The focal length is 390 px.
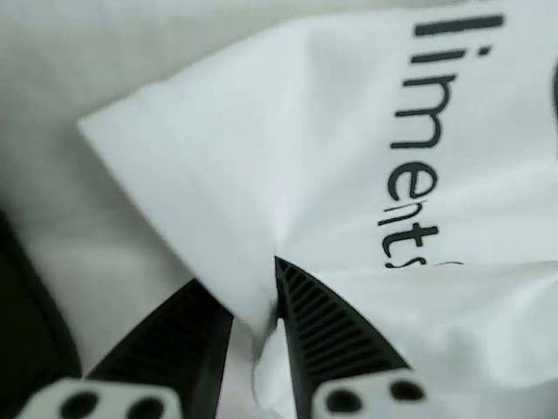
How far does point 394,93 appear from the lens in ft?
0.346

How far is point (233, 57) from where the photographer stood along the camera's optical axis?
3.70 inches

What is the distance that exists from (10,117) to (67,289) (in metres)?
0.063

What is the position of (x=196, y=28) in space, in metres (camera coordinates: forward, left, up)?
(0.090, 0.019, 0.041)

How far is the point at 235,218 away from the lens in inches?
4.73

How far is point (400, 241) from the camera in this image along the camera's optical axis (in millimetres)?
135

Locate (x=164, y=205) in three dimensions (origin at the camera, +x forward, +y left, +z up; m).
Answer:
(0.113, 0.033, 0.001)

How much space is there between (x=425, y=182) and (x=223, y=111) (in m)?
0.066

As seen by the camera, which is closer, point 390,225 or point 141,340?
point 141,340

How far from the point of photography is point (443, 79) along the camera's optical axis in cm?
10.4

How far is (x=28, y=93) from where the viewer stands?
0.094 metres

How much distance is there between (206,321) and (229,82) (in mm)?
60

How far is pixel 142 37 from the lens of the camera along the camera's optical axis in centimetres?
9.0

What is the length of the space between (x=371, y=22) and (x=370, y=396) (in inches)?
3.22

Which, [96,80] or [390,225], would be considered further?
[390,225]

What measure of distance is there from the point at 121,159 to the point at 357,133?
0.213ft

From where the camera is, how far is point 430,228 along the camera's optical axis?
133 mm

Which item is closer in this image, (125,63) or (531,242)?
(125,63)

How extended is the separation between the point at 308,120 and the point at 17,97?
0.071 m

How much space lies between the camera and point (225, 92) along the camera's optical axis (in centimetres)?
9.9

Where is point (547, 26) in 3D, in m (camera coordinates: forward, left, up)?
(0.098, -0.067, 0.046)
